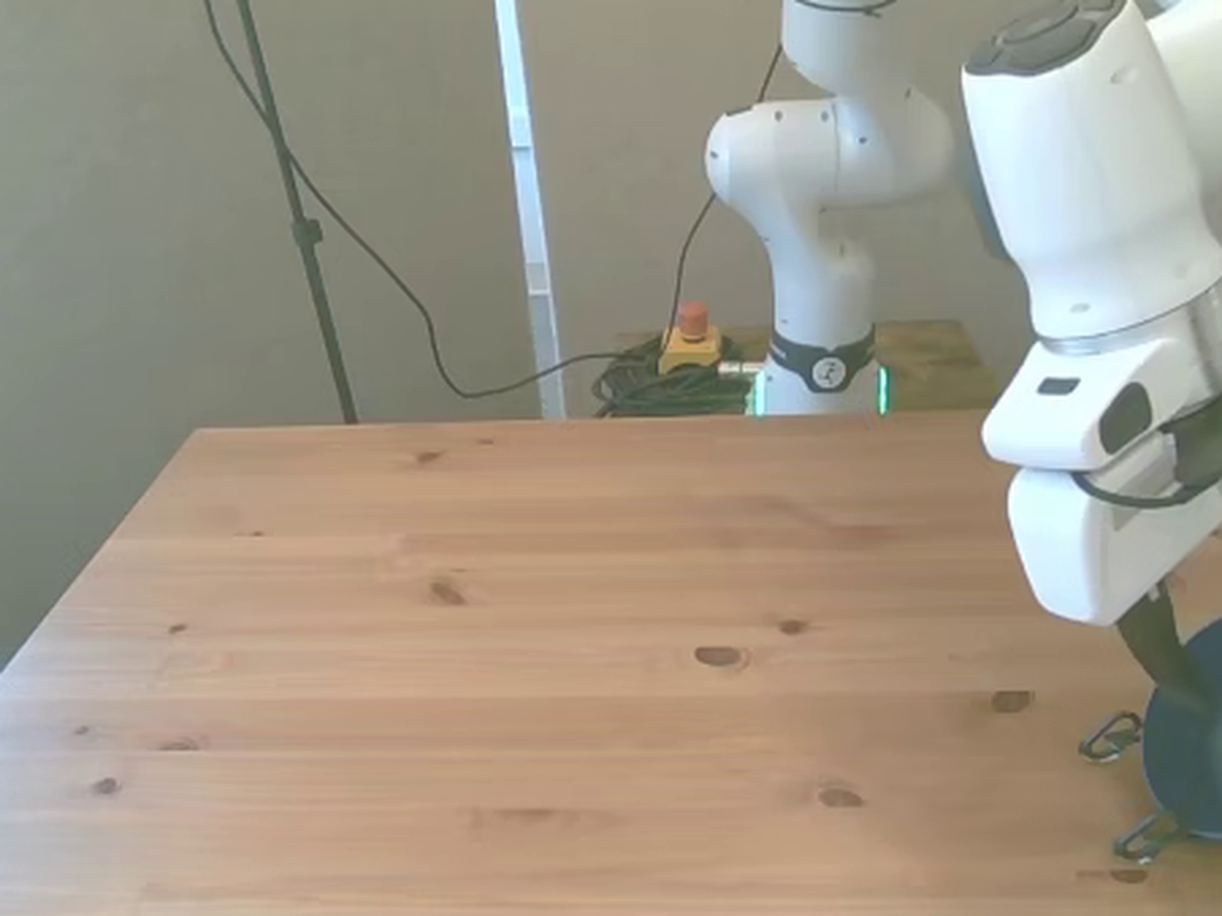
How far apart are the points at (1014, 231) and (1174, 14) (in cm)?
14.9
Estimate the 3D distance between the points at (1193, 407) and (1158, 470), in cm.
3.3
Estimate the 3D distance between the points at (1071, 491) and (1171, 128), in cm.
15.6
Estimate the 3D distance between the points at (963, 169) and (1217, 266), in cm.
12.9
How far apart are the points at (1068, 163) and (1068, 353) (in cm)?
8.8
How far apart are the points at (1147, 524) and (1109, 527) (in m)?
0.025
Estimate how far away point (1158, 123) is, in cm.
43.8
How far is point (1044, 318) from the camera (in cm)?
49.3
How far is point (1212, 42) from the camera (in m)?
0.493
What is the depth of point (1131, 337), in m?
0.467
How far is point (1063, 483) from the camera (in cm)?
47.6
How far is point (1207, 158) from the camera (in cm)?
50.6
